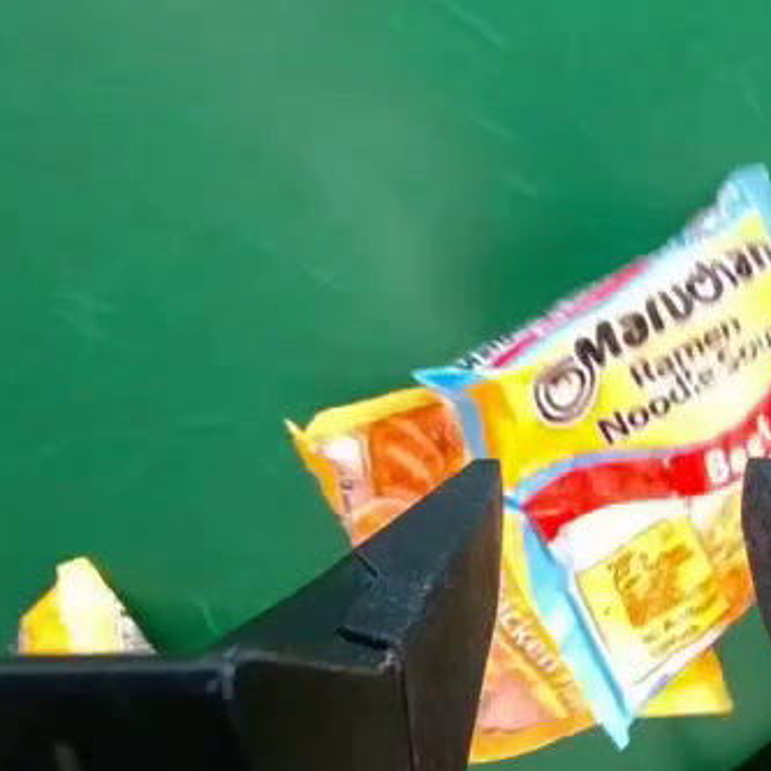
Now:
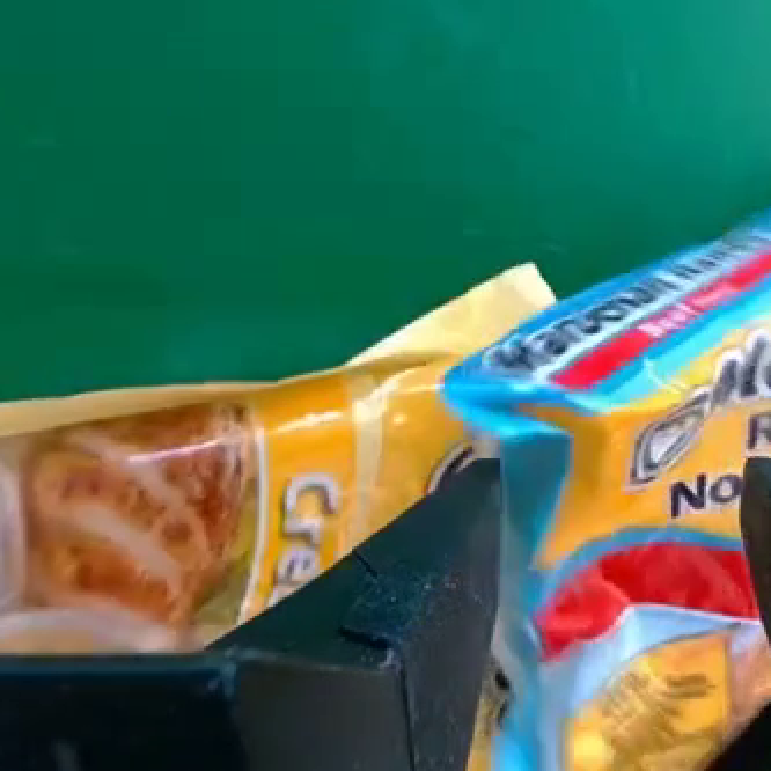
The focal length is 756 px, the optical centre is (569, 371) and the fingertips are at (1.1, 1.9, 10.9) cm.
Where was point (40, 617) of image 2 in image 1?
[380, 500]
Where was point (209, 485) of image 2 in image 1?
[440, 435]
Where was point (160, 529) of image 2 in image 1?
[422, 456]
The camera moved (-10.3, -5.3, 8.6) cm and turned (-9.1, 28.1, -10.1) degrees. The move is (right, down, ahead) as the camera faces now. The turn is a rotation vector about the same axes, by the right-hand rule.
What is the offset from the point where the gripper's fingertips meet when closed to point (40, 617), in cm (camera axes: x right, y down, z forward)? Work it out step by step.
In image 1: (380, 500)
Lens distortion: small
With the camera's turn undone = (380, 500) rotated by (9.1, -28.1, 10.1) degrees = (-124, 312)
Disparity in y = 312 - 617 = -305 px
Pixels from centre = 312 - 371 = -59 px
Depth = (focal length × move down - pixels from centre × move ahead) / disparity = (756 × (-5.3) - (-59) × 8.6) / (-305) = (-4006.8 - (-507.4)) / (-305) = -3499.4 / (-305) = 11.5 cm
Right of the camera ≈ -8.2 cm
Down from the camera ≈ 3.8 cm
Offset = (right, down, depth) - fingertips = (-8.2, 3.8, 11.5) - (1.1, 1.9, 10.9) = (-9.3, 1.9, 0.6) cm
Is that point where the fingertips would close? no
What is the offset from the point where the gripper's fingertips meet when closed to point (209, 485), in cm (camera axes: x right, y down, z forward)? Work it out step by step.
In image 1: (440, 435)
Lens distortion: small
With the camera's turn undone = (440, 435) rotated by (9.1, -28.1, 10.1) degrees = (-17, 245)
Disparity in y = 245 - 485 = -240 px
Pixels from centre = 245 - 371 = -126 px
Depth = (focal length × move down - pixels from centre × move ahead) / disparity = (756 × (-5.3) - (-126) × 8.6) / (-240) = (-4006.8 - (-1083.6)) / (-240) = -2923.2 / (-240) = 12.2 cm
Right of the camera = (x - centre x) × depth / focal length = (209 - 569) × 12.2 / 756 = -5.8 cm
Down from the camera = (y - centre y) × depth / focal length = (485 - 371) × 12.2 / 756 = 1.8 cm
Offset = (right, down, depth) - fingertips = (-5.8, 1.8, 12.2) - (1.1, 1.9, 10.9) = (-6.9, -0.1, 1.3) cm
Is that point where the fingertips would close? no
